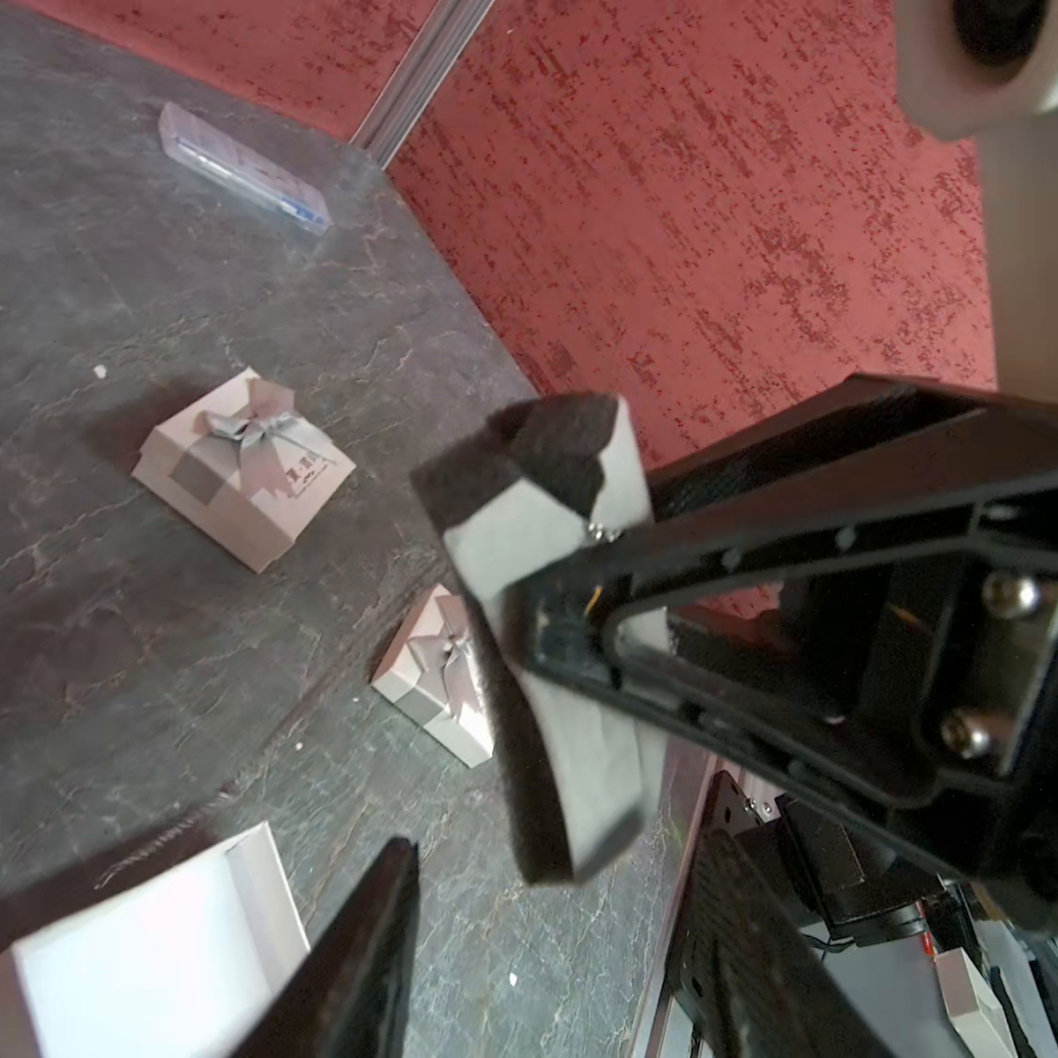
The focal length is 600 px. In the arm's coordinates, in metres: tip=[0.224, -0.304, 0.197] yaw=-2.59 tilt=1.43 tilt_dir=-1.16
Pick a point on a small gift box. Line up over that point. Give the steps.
Small gift box: at (239, 460)
Spot straight below the gripper: (559, 862)
Gap right in the picture ≈ -0.070 m
Gap up in the picture ≈ 0.198 m
Picture right, in the arm's axes = (cos(yaw), sin(yaw)) = (cos(-2.59), sin(-2.59)) = (-0.852, -0.524)
Picture up, in the arm's axes = (-sin(yaw), cos(yaw)) = (0.524, -0.852)
Move = gap right · picture right + gap up · picture up = -0.070 · (-0.852, -0.524) + 0.198 · (0.524, -0.852) = (0.163, -0.132) m
Target = tip + move = (0.224, -0.304) + (0.163, -0.132) = (0.387, -0.436) m
Distance to move = √(0.163² + (-0.132)²) = 0.210 m
Lined up to begin with (within 0.02 m)? 0.210 ≥ 0.02, so no
